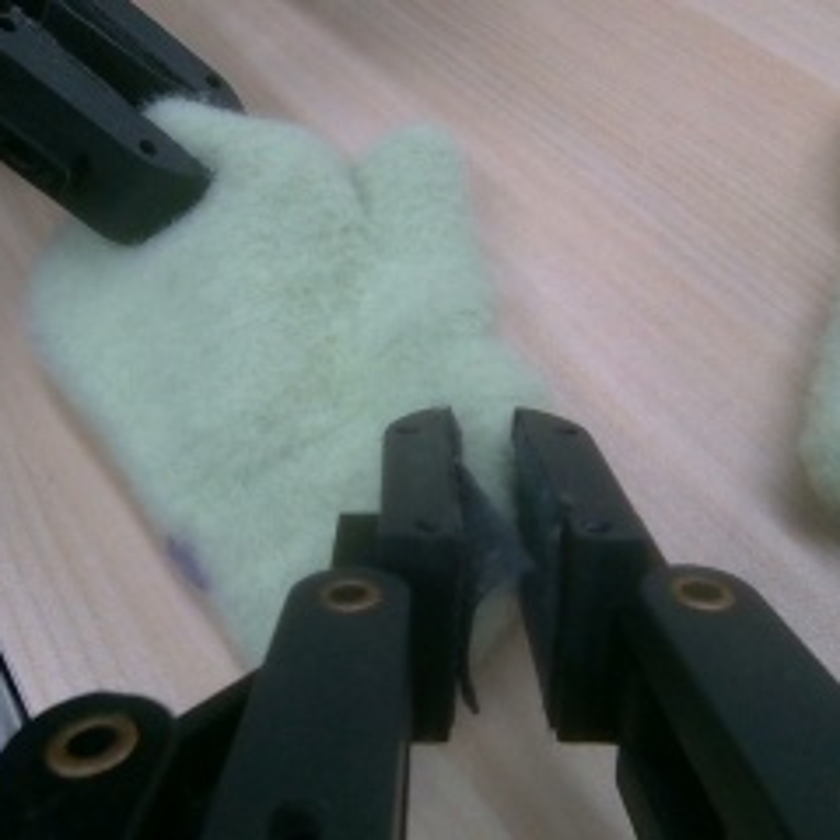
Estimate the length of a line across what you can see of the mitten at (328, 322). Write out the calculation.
Real size ≈ 6.6 cm
Opposite edges: (97, 438), (479, 247)
Apparent size = √((479 - 97)² + (438 - 247)²) = 427 px
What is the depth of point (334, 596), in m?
0.065
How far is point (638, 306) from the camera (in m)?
0.138
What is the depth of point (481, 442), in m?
0.093
